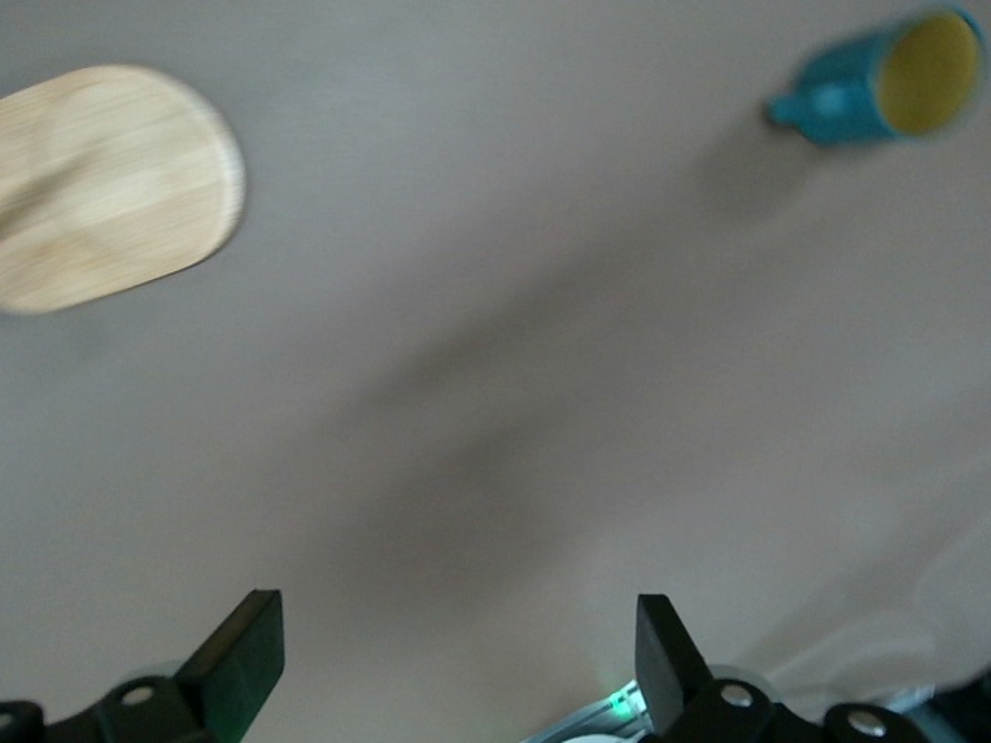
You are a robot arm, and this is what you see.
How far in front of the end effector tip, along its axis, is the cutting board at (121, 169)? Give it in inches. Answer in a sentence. Along the gripper's pointing direction, the cutting board at (121, 169) lies ahead of the fingertips by 10 in.
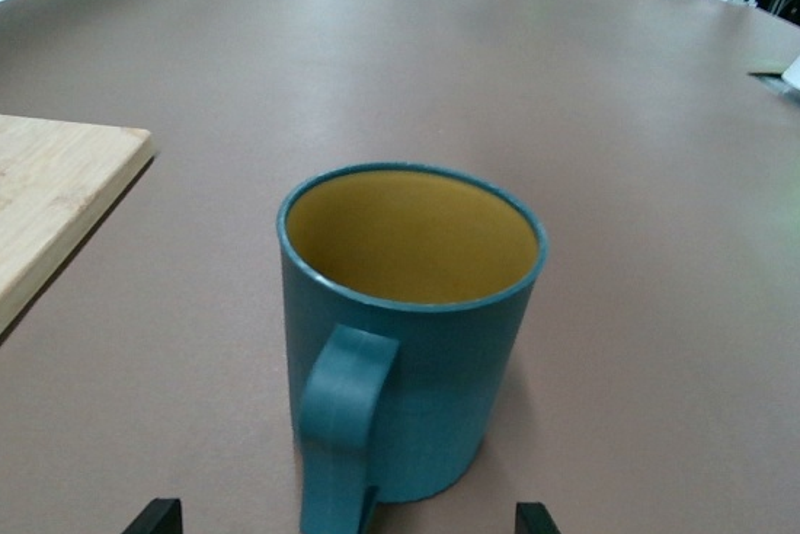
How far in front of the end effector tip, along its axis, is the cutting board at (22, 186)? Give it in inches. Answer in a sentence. Along the gripper's pointing direction, the cutting board at (22, 186) lies ahead of the fingertips by 6 in.
